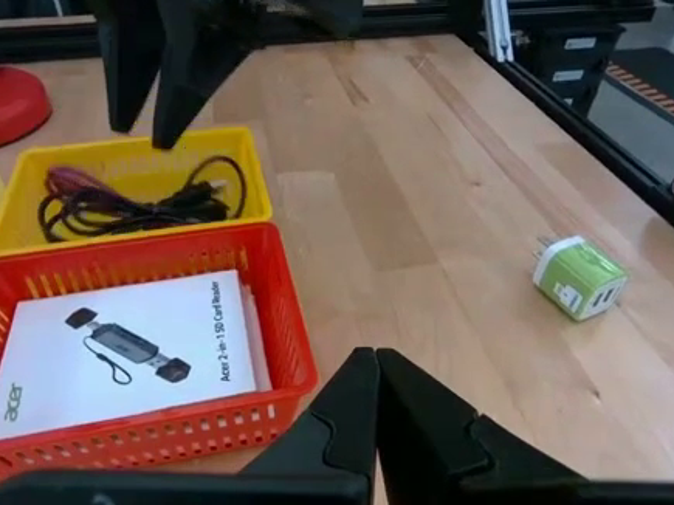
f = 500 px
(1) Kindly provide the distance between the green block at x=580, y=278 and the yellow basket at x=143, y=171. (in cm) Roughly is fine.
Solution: Best guess: 29 cm.
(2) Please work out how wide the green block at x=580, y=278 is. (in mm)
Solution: 49 mm or so.
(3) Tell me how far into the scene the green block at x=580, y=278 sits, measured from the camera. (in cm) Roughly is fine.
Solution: Estimated at 29 cm.
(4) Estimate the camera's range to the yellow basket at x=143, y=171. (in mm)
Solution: The yellow basket at x=143, y=171 sits about 353 mm away.
